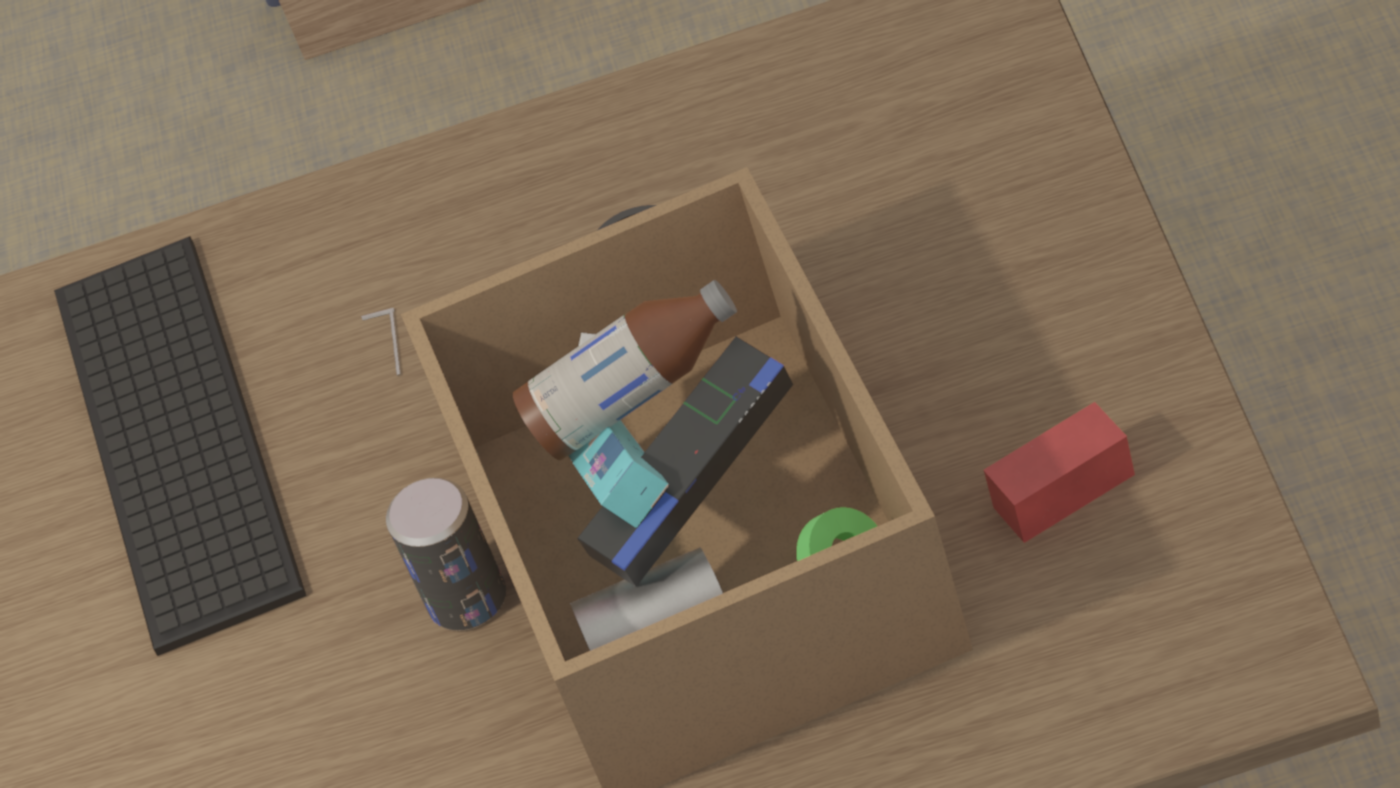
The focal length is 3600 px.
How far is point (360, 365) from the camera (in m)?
3.07
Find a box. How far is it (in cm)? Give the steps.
Pixel: (692, 457)
Opposite edges: (656, 437), (716, 483)
Size in pixels = √((716 − 656)² + (483 − 437)²) = 76 px
Actual size ≈ 5.8 cm
Distance from the camera = focal length × actual size ÷ size in pixels = 3600 × 5.8 ÷ 76 = 274.7 cm
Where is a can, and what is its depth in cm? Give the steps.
Pixel: (446, 554)
Opposite edges: (409, 572), (484, 536)
Size in pixels = √((484 − 409)² + (572 − 536)²) = 83 px
Actual size ≈ 6.4 cm
Distance from the camera = focal length × actual size ÷ size in pixels = 3600 × 6.4 ÷ 83 = 277.6 cm
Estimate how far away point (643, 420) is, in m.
2.95
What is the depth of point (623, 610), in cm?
271.6
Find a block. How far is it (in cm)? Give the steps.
Pixel: (1059, 472)
Opposite edges: (996, 510), (1122, 433)
Size in pixels = √((1122 − 996)² + (510 − 433)²) = 148 px
Actual size ≈ 11.4 cm
Distance from the camera = focal length × actual size ÷ size in pixels = 3600 × 11.4 ÷ 148 = 277.3 cm
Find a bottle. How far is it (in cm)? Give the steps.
Pixel: (619, 369)
Opposite edges: (531, 430), (727, 294)
Size in pixels = √((727 − 531)² + (430 − 294)²) = 239 px
Actual size ≈ 18.3 cm
Distance from the camera = focal length × actual size ÷ size in pixels = 3600 × 18.3 ÷ 239 = 275.6 cm
